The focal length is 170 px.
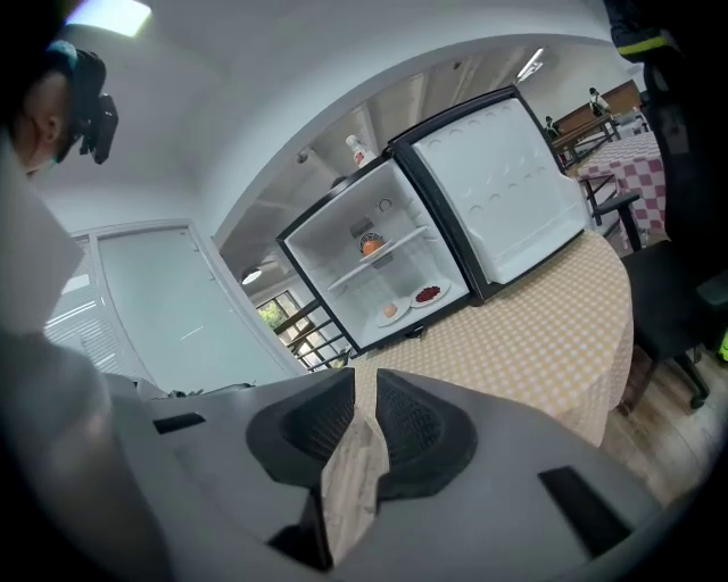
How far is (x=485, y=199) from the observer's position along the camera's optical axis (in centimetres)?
32.8

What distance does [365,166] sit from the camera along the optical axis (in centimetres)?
39.6

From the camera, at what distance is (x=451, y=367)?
34.4cm

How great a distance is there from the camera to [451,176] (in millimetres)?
328

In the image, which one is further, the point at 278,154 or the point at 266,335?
the point at 266,335

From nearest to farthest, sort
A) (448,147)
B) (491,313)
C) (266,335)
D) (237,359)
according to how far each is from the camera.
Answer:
(448,147) < (491,313) < (237,359) < (266,335)

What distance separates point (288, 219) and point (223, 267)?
2.500 meters

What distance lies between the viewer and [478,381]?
271 mm

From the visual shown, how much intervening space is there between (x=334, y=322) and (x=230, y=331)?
52.64 inches

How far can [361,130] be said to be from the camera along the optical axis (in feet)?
9.673

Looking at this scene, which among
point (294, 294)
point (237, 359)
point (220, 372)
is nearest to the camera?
point (220, 372)

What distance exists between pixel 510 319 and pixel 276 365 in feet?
5.900

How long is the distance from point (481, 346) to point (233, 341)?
1.712m

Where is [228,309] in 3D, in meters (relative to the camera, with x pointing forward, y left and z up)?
(1.329, 1.270, -0.207)

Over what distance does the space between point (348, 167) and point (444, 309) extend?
4.320 metres

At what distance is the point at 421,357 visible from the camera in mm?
437

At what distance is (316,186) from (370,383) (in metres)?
4.036

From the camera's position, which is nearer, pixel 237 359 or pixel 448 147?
pixel 448 147

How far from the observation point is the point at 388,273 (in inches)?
27.21

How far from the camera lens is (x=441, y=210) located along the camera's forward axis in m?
0.362

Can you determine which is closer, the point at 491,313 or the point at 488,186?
the point at 488,186

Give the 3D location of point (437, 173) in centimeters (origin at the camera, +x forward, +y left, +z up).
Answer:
(33.1, -16.1, 25.8)

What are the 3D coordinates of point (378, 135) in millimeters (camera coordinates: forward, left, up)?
(3408, -296, 3721)
